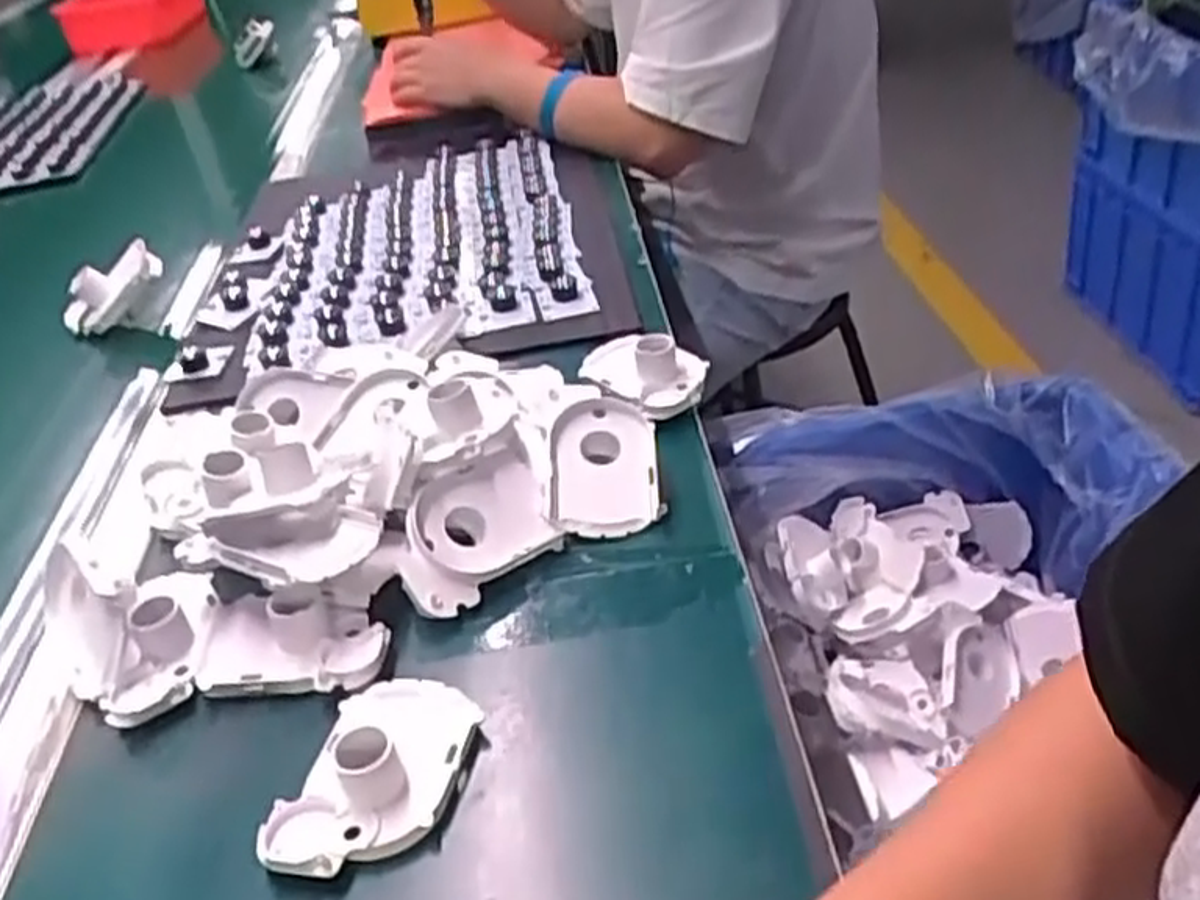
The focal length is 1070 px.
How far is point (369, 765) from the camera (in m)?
0.454
